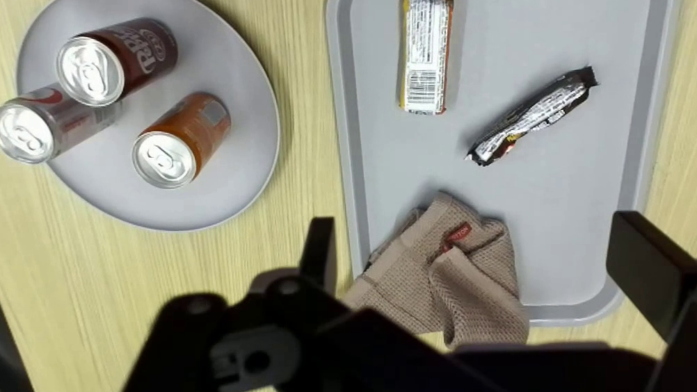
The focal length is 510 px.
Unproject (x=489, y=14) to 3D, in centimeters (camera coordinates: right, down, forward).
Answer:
(12.7, -16.4, 44.6)

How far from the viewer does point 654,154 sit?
492mm

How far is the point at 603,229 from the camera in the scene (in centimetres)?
53.5

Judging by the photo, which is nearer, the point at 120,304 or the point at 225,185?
the point at 225,185

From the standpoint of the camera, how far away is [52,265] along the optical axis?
645 mm

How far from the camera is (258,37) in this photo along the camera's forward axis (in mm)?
484

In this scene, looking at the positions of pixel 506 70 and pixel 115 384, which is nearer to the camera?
pixel 506 70

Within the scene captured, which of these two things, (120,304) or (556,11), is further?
(120,304)

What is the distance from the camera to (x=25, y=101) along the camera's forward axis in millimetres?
427

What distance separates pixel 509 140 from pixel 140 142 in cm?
32.9

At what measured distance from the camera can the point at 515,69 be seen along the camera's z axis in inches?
18.34

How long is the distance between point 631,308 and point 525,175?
0.736ft

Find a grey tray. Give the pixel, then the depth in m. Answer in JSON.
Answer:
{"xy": [568, 224], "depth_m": 0.537}

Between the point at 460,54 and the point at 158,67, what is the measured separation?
0.274 metres

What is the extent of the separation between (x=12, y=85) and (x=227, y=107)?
22.3 cm

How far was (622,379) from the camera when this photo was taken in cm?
8.3

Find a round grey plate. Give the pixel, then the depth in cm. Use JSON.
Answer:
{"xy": [233, 161], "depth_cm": 54.4}

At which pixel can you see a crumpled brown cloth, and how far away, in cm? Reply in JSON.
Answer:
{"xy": [442, 272], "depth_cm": 54.0}

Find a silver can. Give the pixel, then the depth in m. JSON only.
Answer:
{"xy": [69, 117], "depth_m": 0.451}

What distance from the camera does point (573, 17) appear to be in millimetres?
438

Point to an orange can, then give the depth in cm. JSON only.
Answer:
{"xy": [199, 124], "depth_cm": 45.8}

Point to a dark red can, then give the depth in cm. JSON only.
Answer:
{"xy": [149, 51], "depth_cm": 44.1}

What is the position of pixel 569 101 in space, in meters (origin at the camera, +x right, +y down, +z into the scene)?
(0.200, -0.085, 0.446)
